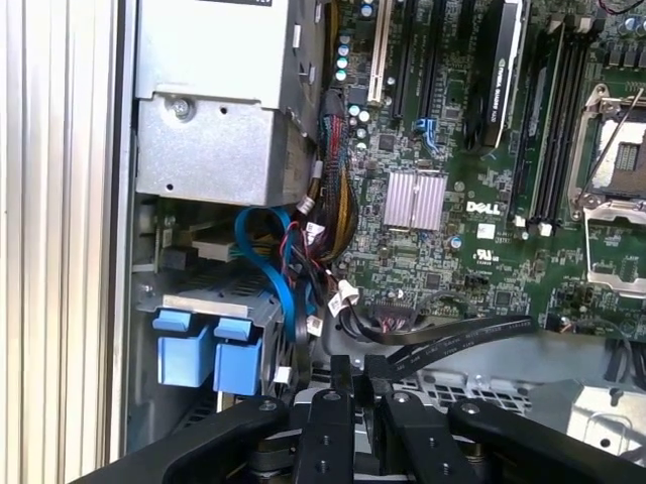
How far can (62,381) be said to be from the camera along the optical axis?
19.0 cm

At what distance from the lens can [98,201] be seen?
0.18m

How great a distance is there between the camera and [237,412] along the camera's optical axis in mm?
107

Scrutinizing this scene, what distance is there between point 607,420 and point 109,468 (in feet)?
0.92

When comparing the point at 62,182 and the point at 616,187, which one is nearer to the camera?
the point at 62,182

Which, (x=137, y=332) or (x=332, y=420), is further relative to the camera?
(x=137, y=332)

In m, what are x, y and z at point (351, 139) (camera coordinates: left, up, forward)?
(-0.022, 0.083, 0.312)

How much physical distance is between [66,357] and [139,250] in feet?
0.20

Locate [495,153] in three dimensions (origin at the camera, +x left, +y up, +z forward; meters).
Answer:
(-0.132, 0.071, 0.305)

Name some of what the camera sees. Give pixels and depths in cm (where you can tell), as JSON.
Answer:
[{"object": "flat black wire", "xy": [454, 341]}, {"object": "blue wire", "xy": [289, 304]}, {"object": "motherboard", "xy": [443, 263], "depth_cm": 32.1}]

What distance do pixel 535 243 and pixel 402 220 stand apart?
108mm

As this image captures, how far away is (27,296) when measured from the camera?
185 millimetres

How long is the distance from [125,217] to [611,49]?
34.4cm

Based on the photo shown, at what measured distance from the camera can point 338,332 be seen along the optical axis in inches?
13.72

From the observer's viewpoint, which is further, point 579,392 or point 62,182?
point 579,392

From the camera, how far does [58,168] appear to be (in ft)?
0.58

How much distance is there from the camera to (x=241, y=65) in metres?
0.17

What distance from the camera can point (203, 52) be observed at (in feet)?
0.56
